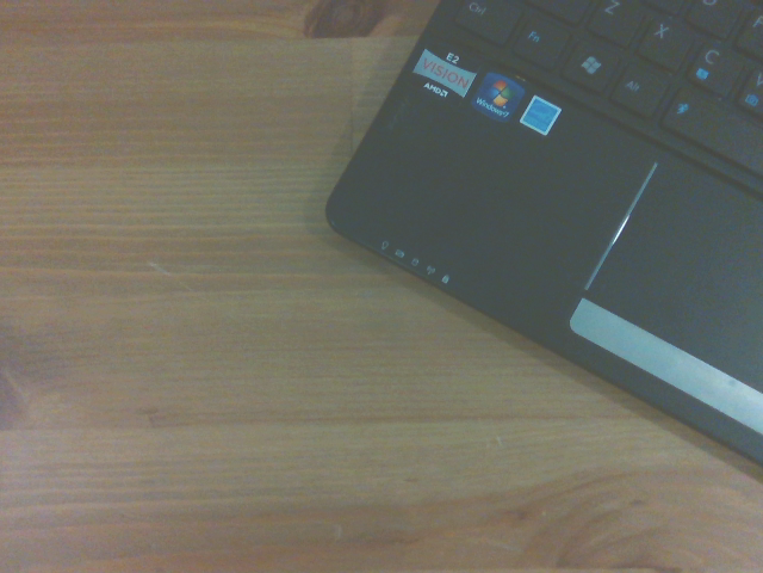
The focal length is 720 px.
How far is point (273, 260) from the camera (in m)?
0.256
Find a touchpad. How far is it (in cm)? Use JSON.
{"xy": [692, 264], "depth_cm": 24.3}
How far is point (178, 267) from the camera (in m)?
0.257
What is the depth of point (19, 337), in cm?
25.5
